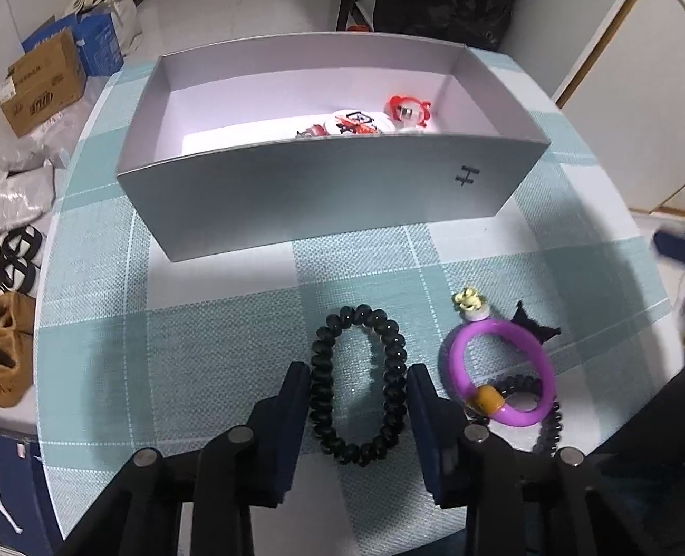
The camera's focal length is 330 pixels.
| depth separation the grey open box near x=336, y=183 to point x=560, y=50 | 16.3 cm |
